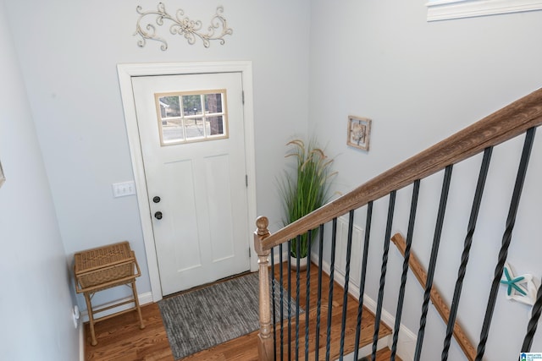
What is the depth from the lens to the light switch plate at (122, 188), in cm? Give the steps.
Edge pixels: (113, 190), (135, 187)
Real size across the line of sight ≈ 18.4 cm
Apparent size = √((135 - 113)² + (190 - 187)²) = 22 px
Focal length ≈ 350 px
Depth = focal length × real size / apparent size = 350 × 18.4 / 22 = 292.7 cm
